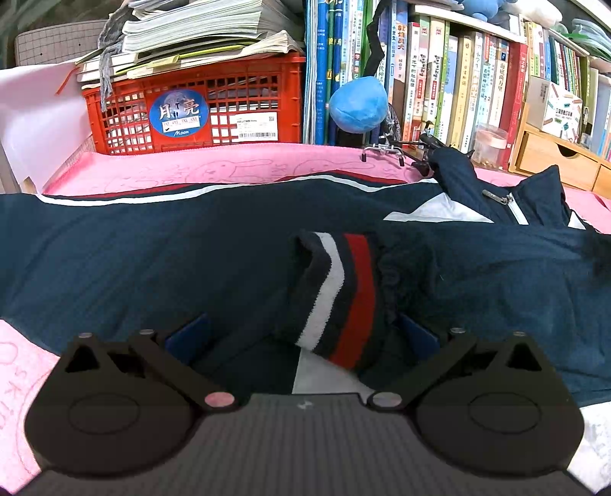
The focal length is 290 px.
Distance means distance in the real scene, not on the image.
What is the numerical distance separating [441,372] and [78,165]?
0.519m

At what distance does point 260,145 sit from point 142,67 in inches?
7.71

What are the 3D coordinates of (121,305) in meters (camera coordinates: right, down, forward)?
(-0.118, 0.037, 0.154)

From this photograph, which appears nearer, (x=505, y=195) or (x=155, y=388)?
(x=155, y=388)

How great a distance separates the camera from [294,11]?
29.3 centimetres

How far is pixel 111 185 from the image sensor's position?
11.80 inches

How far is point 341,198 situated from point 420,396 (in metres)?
0.172

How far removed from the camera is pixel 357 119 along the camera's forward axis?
309 millimetres

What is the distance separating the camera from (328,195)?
0.220 meters

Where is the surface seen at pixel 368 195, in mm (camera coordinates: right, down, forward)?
(53, -42, 227)

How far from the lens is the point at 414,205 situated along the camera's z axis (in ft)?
0.715

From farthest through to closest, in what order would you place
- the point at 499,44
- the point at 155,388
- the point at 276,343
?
the point at 499,44 > the point at 276,343 > the point at 155,388

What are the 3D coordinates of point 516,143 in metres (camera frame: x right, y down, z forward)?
(0.352, -0.172, 0.353)

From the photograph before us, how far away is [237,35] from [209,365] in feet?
1.015

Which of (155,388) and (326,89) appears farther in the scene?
(326,89)

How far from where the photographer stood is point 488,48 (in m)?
0.297

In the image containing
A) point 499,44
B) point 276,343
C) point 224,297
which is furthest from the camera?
point 499,44

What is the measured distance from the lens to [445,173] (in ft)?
0.794

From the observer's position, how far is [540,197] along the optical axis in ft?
0.722

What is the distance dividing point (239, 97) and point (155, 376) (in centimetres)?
36.7

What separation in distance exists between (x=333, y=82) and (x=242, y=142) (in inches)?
6.02

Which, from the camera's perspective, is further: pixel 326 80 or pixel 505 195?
pixel 326 80

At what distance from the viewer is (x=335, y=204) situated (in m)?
0.210
